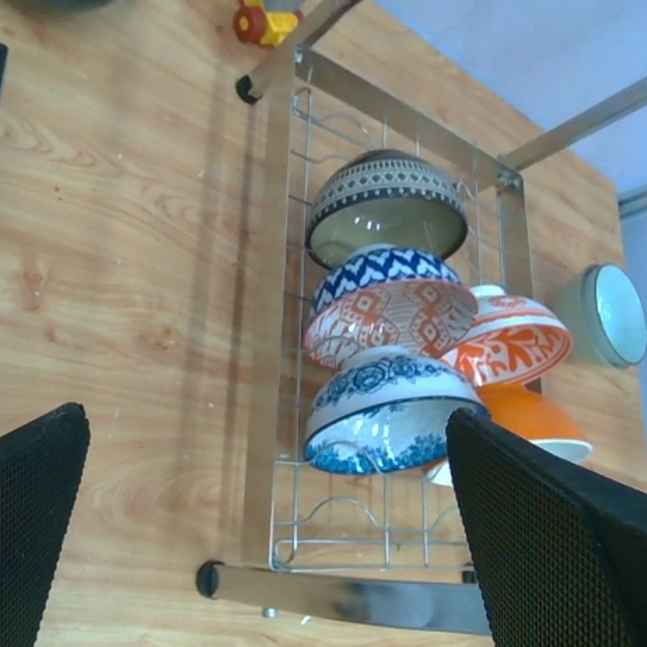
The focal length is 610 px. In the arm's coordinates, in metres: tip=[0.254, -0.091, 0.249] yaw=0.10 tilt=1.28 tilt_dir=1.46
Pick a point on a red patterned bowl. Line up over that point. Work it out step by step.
Red patterned bowl: at (517, 342)
Going straight down, the gripper lands at: (18, 490)
Gap right in the picture ≈ 0.362 m
Gap up in the picture ≈ 0.144 m
Picture right, in the arm's axes = (cos(yaw), sin(yaw)) = (cos(0.10), sin(0.10)) = (0.995, 0.100)
Picture up, in the arm's axes = (-sin(yaw), cos(yaw)) = (-0.100, 0.995)
Move = gap right × picture right + gap up × picture up = 0.362 × (0.995, 0.100) + 0.144 × (-0.100, 0.995) = (0.346, 0.179) m
Target = tip + move = (0.254, -0.091) + (0.346, 0.179) = (0.600, 0.088) m
Distance to move = √(0.346² + 0.179²) = 0.390 m
Lined up to begin with (within 0.02 m)? 0.390 ≥ 0.02, so no
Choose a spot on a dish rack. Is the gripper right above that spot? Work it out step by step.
Dish rack: at (341, 531)
Going straight down, the gripper lands at: (18, 490)
Gap right in the picture ≈ 0.238 m
Gap up in the picture ≈ -0.012 m
Picture right, in the arm's axes = (cos(yaw), sin(yaw)) = (cos(0.10), sin(0.10)) = (0.995, 0.100)
Picture up, in the arm's axes = (-sin(yaw), cos(yaw)) = (-0.100, 0.995)
Move = gap right × picture right + gap up × picture up = 0.238 × (0.995, 0.100) + (-0.012) × (-0.100, 0.995) = (0.238, 0.012) m
Target = tip + move = (0.254, -0.091) + (0.238, 0.012) = (0.492, -0.079) m
Distance to move = √(0.238² + 0.012²) = 0.238 m
Lined up (within 0.02 m)? 0.238 ≥ 0.02, so no
